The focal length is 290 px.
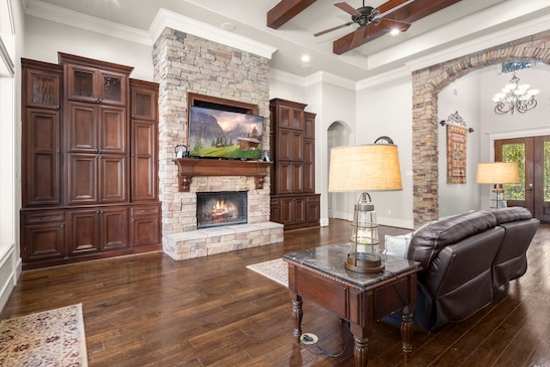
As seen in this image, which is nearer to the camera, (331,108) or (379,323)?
(379,323)

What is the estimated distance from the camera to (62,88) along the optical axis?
407 centimetres

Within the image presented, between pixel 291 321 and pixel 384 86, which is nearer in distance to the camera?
pixel 291 321

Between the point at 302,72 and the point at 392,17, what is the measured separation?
2470 millimetres

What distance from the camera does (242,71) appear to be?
5.48m

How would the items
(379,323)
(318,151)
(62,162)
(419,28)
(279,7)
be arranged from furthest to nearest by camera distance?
(318,151), (419,28), (279,7), (62,162), (379,323)

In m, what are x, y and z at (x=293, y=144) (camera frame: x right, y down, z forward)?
(0.42, -0.92, 6.80)

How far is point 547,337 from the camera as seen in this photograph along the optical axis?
7.39 feet

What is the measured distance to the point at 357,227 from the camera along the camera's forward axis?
1.92 m

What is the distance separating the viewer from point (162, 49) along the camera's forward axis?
4781 mm

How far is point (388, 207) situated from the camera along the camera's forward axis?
748 cm

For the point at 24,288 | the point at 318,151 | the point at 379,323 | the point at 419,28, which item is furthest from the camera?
the point at 318,151

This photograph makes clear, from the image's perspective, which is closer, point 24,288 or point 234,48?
point 24,288

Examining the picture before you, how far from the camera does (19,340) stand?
218cm

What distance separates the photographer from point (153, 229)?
4.77 metres

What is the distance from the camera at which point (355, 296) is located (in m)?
1.69

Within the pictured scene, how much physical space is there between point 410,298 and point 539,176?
28.0 ft

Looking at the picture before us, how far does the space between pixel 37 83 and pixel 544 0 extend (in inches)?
301

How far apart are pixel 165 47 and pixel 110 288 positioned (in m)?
3.65

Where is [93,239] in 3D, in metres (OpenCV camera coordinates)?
(-2.68, 0.83, 4.24)

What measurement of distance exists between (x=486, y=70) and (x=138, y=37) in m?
8.67

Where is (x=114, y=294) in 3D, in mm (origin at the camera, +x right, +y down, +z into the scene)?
(-1723, 1183, 3088)

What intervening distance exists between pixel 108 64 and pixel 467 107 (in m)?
8.74
